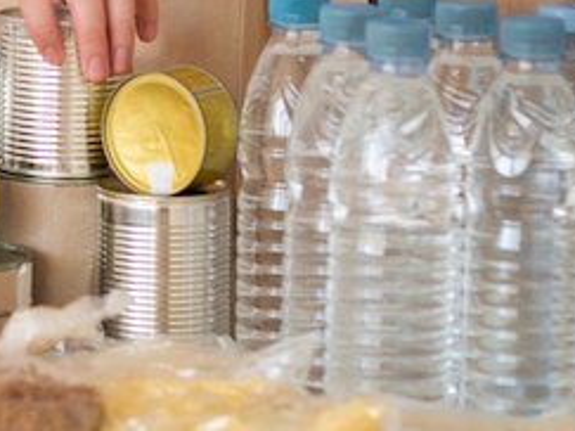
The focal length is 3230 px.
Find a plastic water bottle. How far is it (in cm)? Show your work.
Location: (528, 233)
Opposite edges: (524, 413), (533, 15)
Size in the image = sqrt((533 - 524)**2 + (413 - 15)**2) = 398 px
True size ~ 20.3 cm
Distance from the camera = focal length * true size / size in the image = 3230 * 20.3 / 398 = 164.7 cm
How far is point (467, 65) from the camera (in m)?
1.675
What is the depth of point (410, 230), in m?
1.645
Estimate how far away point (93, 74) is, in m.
1.747
